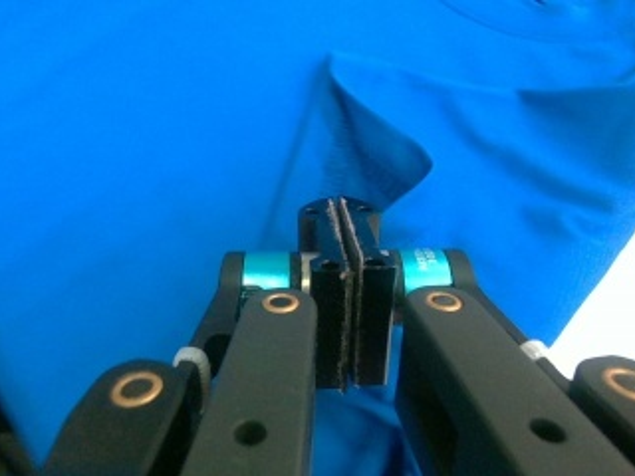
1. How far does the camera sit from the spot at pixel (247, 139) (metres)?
0.146 m
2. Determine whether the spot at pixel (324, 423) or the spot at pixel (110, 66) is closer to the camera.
The spot at pixel (324, 423)
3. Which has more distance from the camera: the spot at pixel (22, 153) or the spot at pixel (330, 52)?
The spot at pixel (330, 52)
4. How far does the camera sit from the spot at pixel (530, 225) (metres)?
0.148 m
